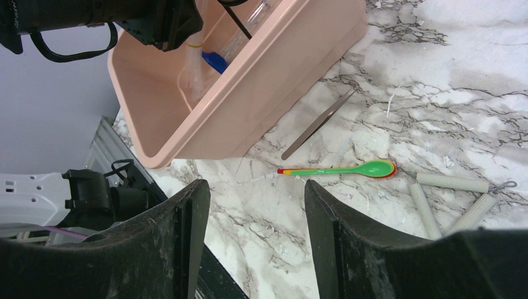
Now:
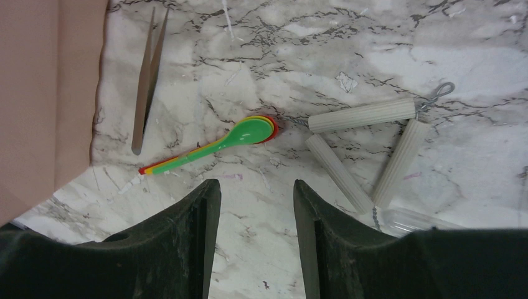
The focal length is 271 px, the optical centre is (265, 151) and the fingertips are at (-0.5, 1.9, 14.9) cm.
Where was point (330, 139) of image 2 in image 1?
[425, 192]
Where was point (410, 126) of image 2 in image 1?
[482, 197]
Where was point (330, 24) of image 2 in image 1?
[449, 129]
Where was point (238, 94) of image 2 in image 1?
[375, 147]
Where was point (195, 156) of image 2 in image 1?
[326, 172]
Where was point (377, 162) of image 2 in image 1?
[452, 216]
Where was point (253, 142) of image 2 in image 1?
[374, 175]
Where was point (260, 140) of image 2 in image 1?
[380, 175]
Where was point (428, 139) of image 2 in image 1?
[492, 212]
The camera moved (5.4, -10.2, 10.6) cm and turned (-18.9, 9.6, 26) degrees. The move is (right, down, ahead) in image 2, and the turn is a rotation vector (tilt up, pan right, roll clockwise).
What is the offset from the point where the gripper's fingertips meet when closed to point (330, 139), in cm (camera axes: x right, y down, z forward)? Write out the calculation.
Same point in image 1: (425, 192)
Lens distortion: small
With the camera's turn undone = (425, 192) rotated by (18.9, -9.6, -26) degrees = (357, 43)
Parallax in y = 43 − 139 = -96 px
Pixels from centre = 43 − 151 = -108 px
Depth = (focal length × move down − pixels from centre × move ahead) / parallax = (271 × (-10.2) − (-108) × 10.6) / (-96) = (-2764.2 − (-1144.8)) / (-96) = -1619.4 / (-96) = 16.9 cm
Right of the camera = (x − centre x) × depth / focal length = (330 − 265) × 16.9 / 271 = 4.1 cm
Down from the camera = (y − centre y) × depth / focal length = (139 − 151) × 16.9 / 271 = -0.7 cm
From the fingertips = (right, down, depth) − fingertips = (4.1, -0.7, 16.9) − (-0.5, 1.9, 14.9) = (4.6, -2.6, 2.0) cm
Is that point where the fingertips would close? no
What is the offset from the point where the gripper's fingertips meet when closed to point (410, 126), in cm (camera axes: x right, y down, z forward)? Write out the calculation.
Same point in image 1: (482, 197)
Lens distortion: small
With the camera's turn undone = (482, 197) rotated by (18.9, -9.6, -26) degrees = (405, 25)
Parallax in y = 25 − 126 = -101 px
Pixels from centre = 25 − 151 = -126 px
Depth = (focal length × move down − pixels from centre × move ahead) / parallax = (271 × (-10.2) − (-126) × 10.6) / (-101) = (-2764.2 − (-1335.6)) / (-101) = -1428.6 / (-101) = 14.1 cm
Right of the camera = (x − centre x) × depth / focal length = (410 − 265) × 14.1 / 271 = 7.5 cm
Down from the camera = (y − centre y) × depth / focal length = (126 − 151) × 14.1 / 271 = -1.3 cm
From the fingertips = (right, down, depth) − fingertips = (7.5, -1.3, 14.1) − (-0.5, 1.9, 14.9) = (8.0, -3.2, -0.8) cm
Is that point where the fingertips would close? no
